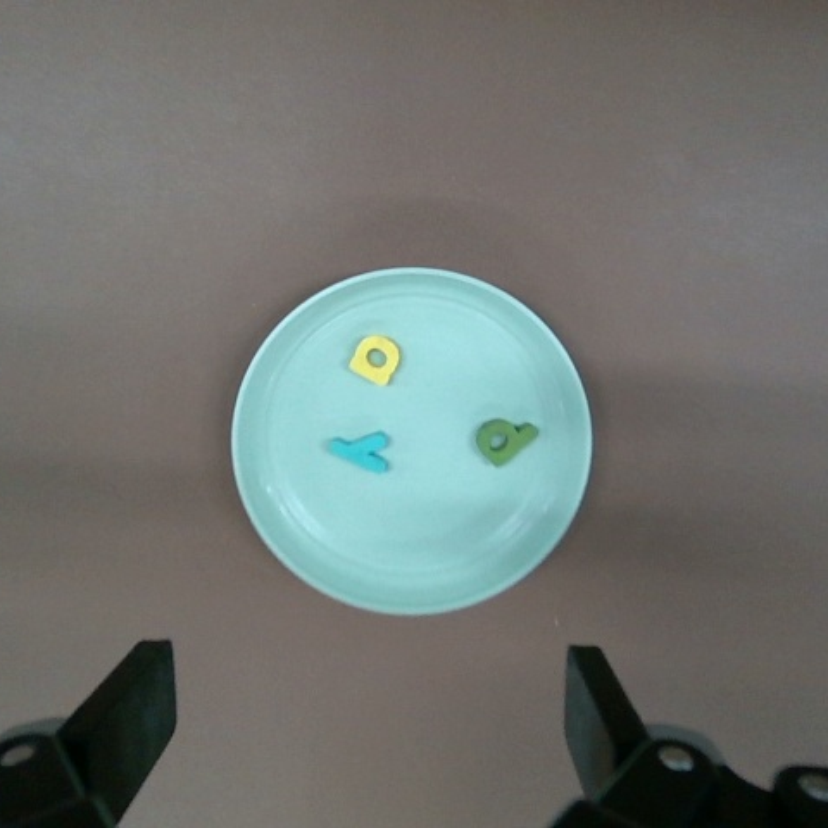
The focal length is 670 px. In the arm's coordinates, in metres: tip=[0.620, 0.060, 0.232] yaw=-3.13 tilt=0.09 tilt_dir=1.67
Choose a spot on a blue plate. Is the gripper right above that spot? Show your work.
Blue plate: pixel (433, 533)
Going straight down, the gripper lands at: (394, 440)
Error right in the picture ≈ 0.022 m
Error up in the picture ≈ -0.058 m
Picture right, in the arm's axes = (cos(yaw), sin(yaw)) = (cos(-3.13), sin(-3.13)) = (-1.000, -0.012)
Picture up, in the arm's axes = (-sin(yaw), cos(yaw)) = (0.012, -1.000)
Move = error right * picture right + error up * picture up = 0.022 * (-1.000, -0.012) + (-0.058) * (0.012, -1.000) = (-0.023, 0.058) m
Target = tip + move = (0.620, 0.060) + (-0.023, 0.058) = (0.597, 0.118) m
Length of the move = sqrt((-0.023)^2 + 0.058^2) = 0.062 m
Lined up (within 0.02 m)? 0.062 >= 0.02, so no
